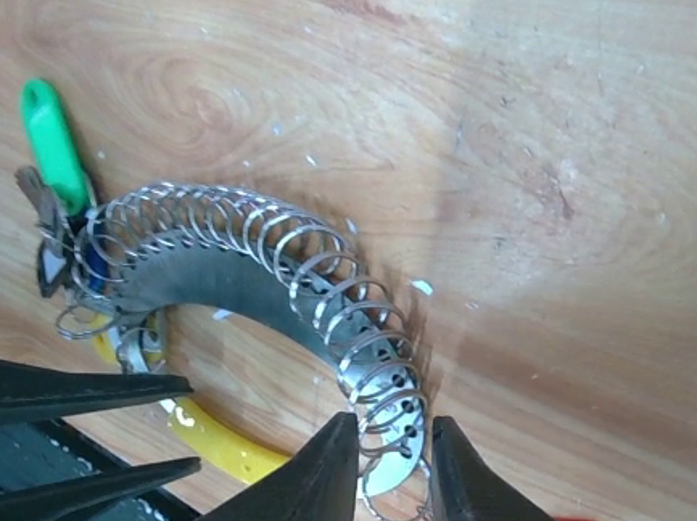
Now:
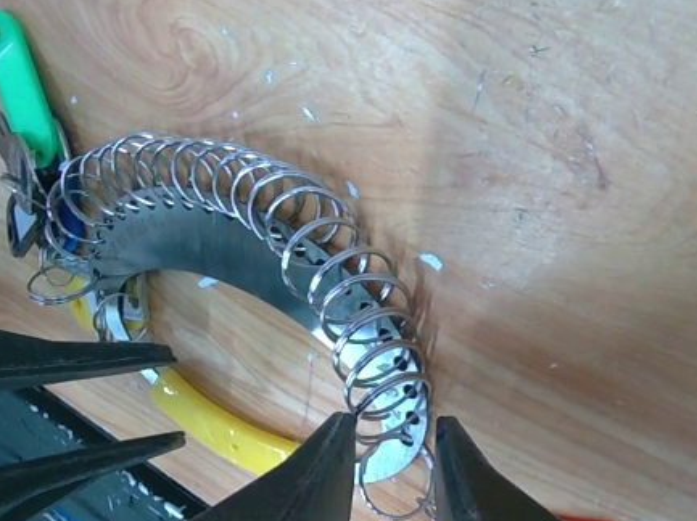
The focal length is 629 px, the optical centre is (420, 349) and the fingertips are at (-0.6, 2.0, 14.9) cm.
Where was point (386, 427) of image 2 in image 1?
[387, 440]
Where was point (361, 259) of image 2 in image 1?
[360, 288]
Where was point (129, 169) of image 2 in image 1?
[151, 214]
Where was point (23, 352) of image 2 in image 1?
[57, 383]
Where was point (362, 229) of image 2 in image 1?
[361, 261]
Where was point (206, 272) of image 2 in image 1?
[221, 305]
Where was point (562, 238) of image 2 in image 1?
[536, 262]
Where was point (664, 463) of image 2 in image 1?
[636, 462]
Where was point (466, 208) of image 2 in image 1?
[451, 238]
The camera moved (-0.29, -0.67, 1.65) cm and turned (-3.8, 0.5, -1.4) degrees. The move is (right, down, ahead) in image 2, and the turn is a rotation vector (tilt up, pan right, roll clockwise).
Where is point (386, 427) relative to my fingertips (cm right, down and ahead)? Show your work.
In image 1: (387, 440)
Lens distortion: small
With the camera's turn undone = (387, 440) rotated by (3.8, -0.5, 1.4) degrees = (380, 397)
Disparity in y = 397 - 427 = -30 px
Pixels from centre = 397 - 349 = 48 px
Depth = (focal length * move down - pixels from centre * move ahead) / disparity = (629 * (-0.67) - 48 * 1.65) / (-30) = (-421.43 - 79.2) / (-30) = -500.63 / (-30) = 16.7 cm
Right of the camera = (x - centre x) * depth / focal length = (386 - 420) * 16.7 / 629 = -0.9 cm
Down from the camera = (y - centre y) * depth / focal length = (427 - 349) * 16.7 / 629 = 2.1 cm
Offset = (right, down, depth) - fingertips = (-0.9, 2.1, 16.7) - (-0.6, 2.0, 14.9) = (-0.3, 0.1, 1.8) cm
Is that point where the fingertips would close? maybe
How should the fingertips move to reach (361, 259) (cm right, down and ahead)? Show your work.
In image 1: (360, 288)
Lens distortion: small
With the camera's turn undone = (360, 288) rotated by (3.8, -0.5, 1.4) degrees = (356, 244)
Disparity in y = 244 - 259 = -15 px
Pixels from centre = 244 - 349 = -105 px
Depth = (focal length * move down - pixels from centre * move ahead) / disparity = (629 * (-0.67) - (-105) * 1.65) / (-15) = (-421.43 - (-173.25)) / (-15) = -248.18 / (-15) = 16.5 cm
Right of the camera = (x - centre x) * depth / focal length = (361 - 420) * 16.5 / 629 = -1.5 cm
Down from the camera = (y - centre y) * depth / focal length = (259 - 349) * 16.5 / 629 = -2.4 cm
Offset = (right, down, depth) - fingertips = (-1.5, -2.4, 16.5) - (-0.6, 2.0, 14.9) = (-0.9, -4.4, 1.6) cm
Is that point where the fingertips would close? no
